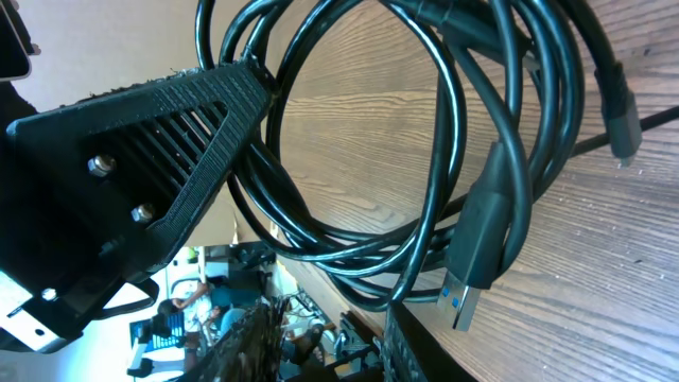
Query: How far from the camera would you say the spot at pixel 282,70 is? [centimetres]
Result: Around 12.6 centimetres
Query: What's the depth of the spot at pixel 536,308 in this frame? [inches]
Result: Around 11.9 inches
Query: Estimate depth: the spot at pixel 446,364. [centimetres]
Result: Around 6.0 centimetres
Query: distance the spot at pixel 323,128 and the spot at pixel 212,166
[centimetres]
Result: Around 55.3 centimetres
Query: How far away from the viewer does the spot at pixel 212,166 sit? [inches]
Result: Around 4.7 inches
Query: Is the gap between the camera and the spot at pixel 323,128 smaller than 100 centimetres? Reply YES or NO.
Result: YES
